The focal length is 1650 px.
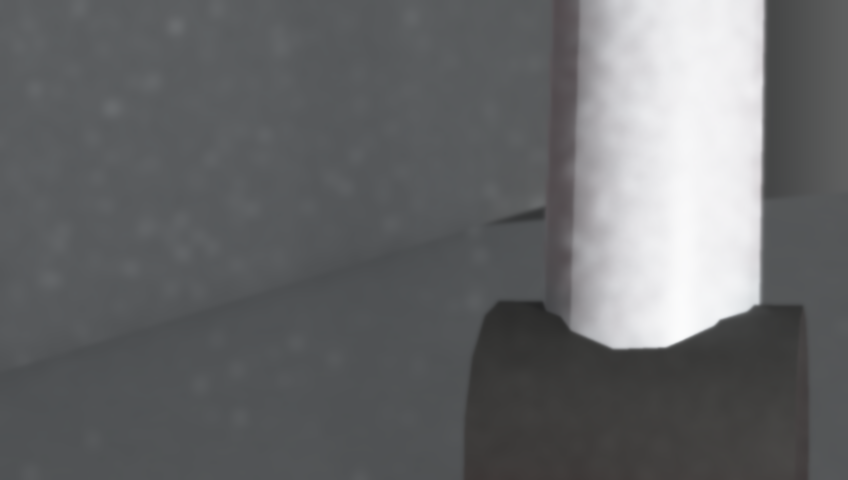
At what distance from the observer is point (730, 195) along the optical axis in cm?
44.9

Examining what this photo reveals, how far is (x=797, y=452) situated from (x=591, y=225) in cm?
8.1

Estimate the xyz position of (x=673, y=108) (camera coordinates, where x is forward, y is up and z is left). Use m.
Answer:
(0.445, 0.036, -0.067)

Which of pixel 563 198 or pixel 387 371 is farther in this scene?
pixel 387 371

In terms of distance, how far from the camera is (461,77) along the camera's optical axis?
4.920 m

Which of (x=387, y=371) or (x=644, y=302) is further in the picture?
(x=387, y=371)

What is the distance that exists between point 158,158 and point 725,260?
11.847 feet

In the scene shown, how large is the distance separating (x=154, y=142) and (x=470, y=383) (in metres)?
3.593

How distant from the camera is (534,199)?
5.283 metres

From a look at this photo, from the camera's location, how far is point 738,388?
16.70 inches

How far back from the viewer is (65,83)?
3.734 metres

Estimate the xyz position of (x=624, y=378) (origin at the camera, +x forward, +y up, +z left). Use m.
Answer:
(0.433, -0.036, -0.053)

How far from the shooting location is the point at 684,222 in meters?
0.442

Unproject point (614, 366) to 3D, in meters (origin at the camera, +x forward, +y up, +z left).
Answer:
(0.435, -0.033, -0.050)

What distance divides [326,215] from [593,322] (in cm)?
405.3

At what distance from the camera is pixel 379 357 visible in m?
3.617

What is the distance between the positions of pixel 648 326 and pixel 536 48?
4834 millimetres

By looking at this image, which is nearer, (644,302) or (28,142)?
(644,302)

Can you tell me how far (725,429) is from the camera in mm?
420

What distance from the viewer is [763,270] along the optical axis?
13.988 ft

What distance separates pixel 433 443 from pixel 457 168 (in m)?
2.015
